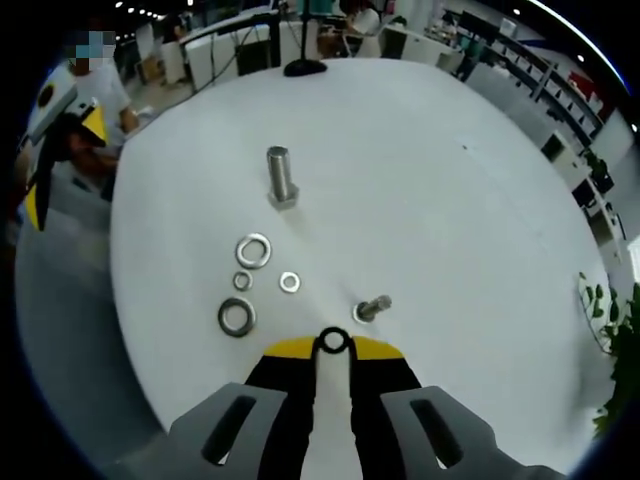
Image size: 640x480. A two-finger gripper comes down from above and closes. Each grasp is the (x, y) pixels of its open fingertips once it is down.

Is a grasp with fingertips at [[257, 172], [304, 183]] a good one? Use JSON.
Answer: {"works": true}

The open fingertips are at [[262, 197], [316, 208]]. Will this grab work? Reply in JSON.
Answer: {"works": false, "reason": "misses"}

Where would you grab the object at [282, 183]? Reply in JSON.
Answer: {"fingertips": [[252, 173], [310, 182]]}

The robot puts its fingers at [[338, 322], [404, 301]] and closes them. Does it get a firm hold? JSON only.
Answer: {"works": true}

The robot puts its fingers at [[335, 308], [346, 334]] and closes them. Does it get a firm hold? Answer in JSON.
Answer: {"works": false, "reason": "misses"}

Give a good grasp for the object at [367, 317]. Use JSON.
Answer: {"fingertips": [[338, 310], [403, 306]]}

